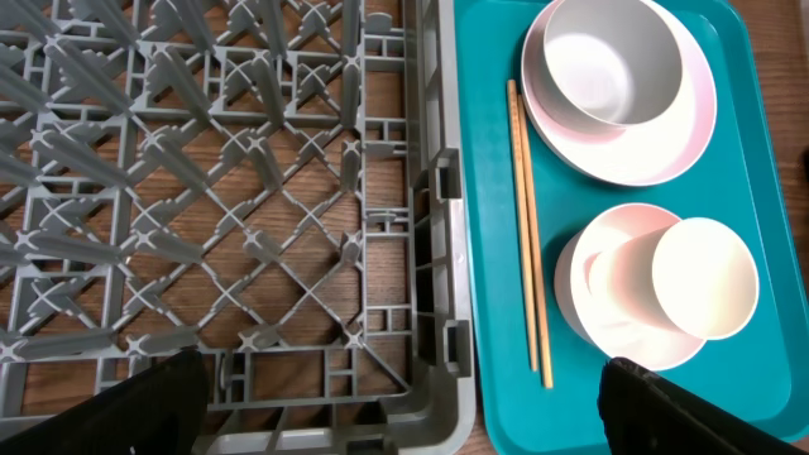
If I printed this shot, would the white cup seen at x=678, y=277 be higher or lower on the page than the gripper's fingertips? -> In the shot, the white cup seen at x=678, y=277 appears higher than the gripper's fingertips.
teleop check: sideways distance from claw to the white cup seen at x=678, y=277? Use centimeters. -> About 17.1 centimeters right.
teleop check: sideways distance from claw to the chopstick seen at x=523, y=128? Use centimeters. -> About 10.0 centimeters right.
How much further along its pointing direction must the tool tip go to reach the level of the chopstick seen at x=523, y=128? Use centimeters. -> Approx. 27.8 centimeters.
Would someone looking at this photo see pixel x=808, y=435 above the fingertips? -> No.
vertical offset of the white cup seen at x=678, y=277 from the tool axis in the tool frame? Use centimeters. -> Go 6.7 centimeters down.
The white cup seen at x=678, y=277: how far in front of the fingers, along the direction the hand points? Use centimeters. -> 14.5 centimeters.
